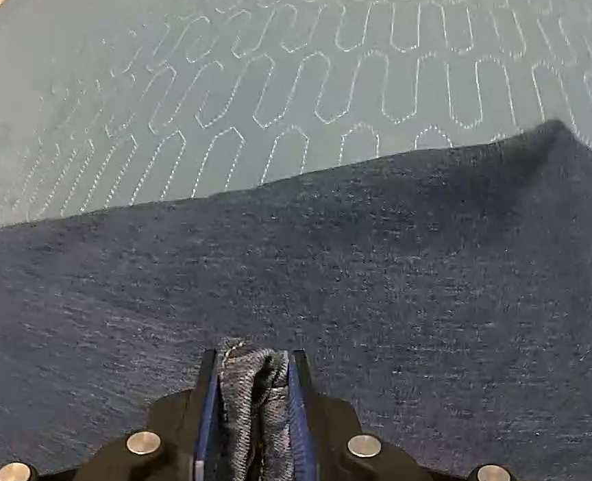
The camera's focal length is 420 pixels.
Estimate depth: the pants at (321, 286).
Approx. 14.0 centimeters
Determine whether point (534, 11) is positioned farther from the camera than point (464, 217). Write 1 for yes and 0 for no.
1
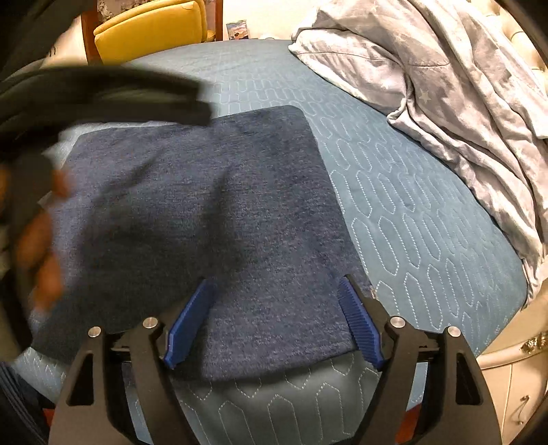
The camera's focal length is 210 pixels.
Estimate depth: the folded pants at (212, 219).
Approx. 14.2 centimeters
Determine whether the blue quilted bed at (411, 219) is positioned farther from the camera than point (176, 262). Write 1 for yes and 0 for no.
1
